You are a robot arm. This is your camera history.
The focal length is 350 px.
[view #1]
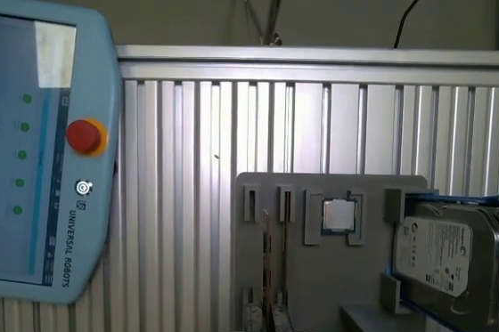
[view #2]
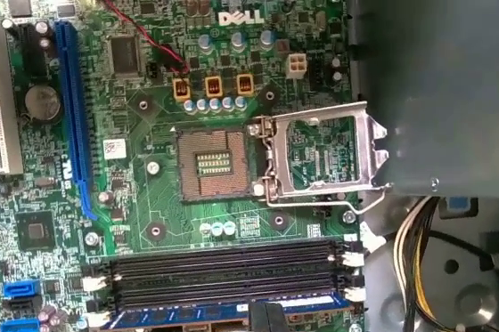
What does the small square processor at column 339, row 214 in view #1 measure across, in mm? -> 34
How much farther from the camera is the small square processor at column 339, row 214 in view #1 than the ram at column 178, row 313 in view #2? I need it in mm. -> 167
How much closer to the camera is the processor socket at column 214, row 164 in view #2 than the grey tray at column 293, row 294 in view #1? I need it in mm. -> 173
